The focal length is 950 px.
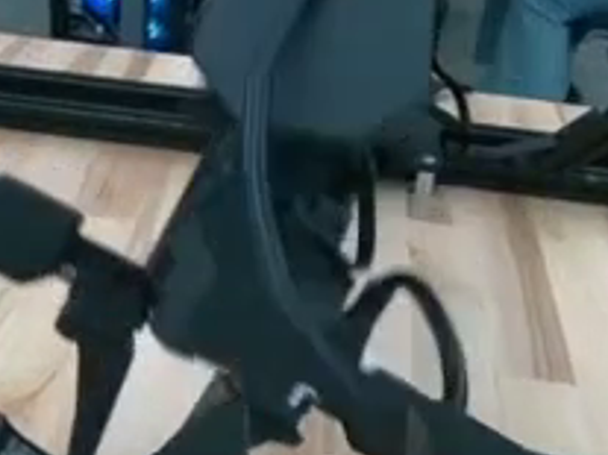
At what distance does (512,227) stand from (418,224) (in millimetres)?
66

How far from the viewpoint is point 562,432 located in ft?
1.55

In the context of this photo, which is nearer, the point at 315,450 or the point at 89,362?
the point at 89,362

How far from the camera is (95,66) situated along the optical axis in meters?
0.81

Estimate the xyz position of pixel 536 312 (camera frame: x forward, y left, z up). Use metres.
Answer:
(0.566, -0.135, -0.051)

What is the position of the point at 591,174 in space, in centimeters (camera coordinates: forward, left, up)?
(69.5, -20.4, 3.7)

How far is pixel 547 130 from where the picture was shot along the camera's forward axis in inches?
30.31

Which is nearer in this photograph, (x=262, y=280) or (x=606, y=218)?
(x=262, y=280)

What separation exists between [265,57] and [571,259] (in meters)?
0.42

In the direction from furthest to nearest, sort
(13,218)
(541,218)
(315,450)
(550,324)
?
1. (541,218)
2. (550,324)
3. (315,450)
4. (13,218)

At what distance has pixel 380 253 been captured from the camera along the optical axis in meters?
0.60

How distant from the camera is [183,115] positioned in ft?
2.35

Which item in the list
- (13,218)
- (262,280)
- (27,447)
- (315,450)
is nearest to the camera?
(262,280)

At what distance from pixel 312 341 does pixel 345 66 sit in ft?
0.24

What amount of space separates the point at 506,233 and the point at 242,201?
16.49 inches

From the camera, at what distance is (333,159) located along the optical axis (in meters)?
0.27

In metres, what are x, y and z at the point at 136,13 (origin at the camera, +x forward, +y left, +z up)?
(2.044, 0.360, 0.455)

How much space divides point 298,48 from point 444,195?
0.44 m

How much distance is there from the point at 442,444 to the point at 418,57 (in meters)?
0.17

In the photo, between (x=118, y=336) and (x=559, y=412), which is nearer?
(x=118, y=336)

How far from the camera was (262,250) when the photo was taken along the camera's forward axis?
9.94 inches

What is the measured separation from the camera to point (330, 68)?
25.2 centimetres

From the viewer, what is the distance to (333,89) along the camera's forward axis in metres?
0.25
